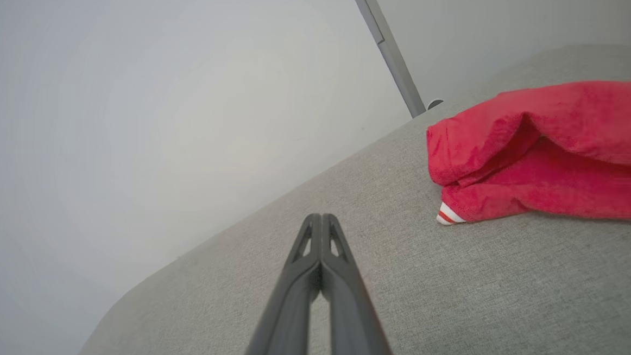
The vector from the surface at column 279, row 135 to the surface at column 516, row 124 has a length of 45.5 cm.
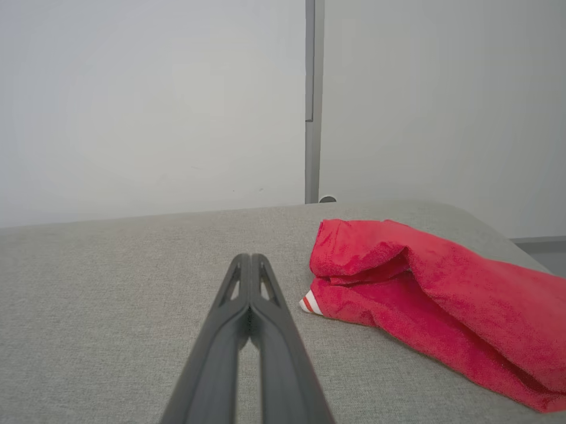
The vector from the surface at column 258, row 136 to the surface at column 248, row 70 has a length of 11.8 cm.
